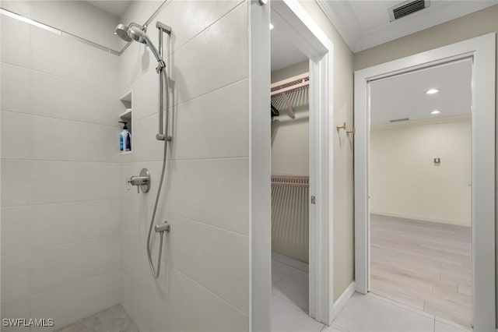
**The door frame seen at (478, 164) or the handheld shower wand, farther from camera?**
The door frame.

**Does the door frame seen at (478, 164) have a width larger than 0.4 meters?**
Yep.

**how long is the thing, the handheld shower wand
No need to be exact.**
1.4 meters.

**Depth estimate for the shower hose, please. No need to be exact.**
1.4 meters.

